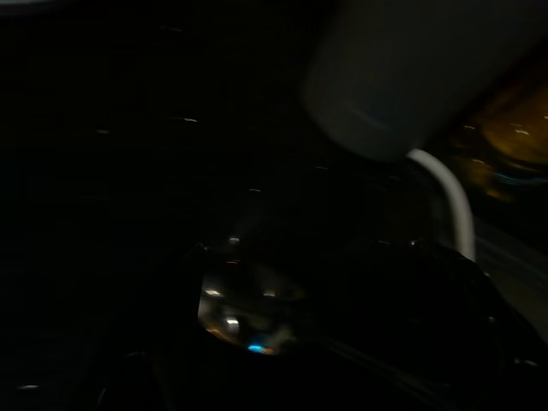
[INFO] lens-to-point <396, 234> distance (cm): 23.4
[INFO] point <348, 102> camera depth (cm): 22.9
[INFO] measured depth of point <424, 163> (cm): 27.8
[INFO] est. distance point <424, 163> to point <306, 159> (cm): 10.8
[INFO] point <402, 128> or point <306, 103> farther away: point <306, 103>
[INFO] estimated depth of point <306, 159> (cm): 23.3
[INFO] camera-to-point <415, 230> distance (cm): 24.5
